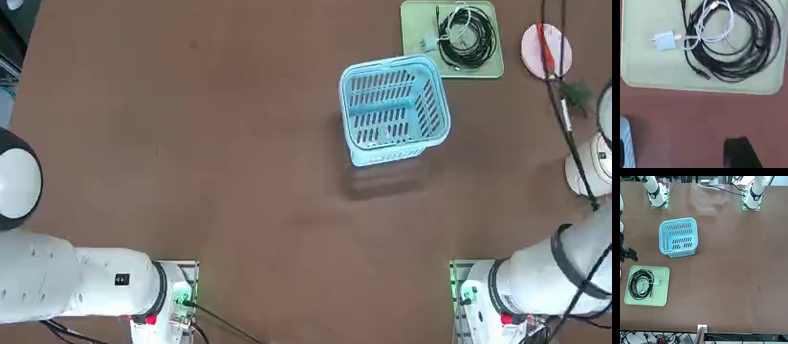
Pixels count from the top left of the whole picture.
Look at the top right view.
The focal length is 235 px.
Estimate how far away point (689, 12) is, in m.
0.53
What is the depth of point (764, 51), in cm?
52.9
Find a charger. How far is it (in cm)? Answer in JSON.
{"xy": [665, 40], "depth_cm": 54.0}
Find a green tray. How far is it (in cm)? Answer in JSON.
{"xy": [655, 72], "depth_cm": 55.2}
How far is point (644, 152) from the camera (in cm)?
57.7
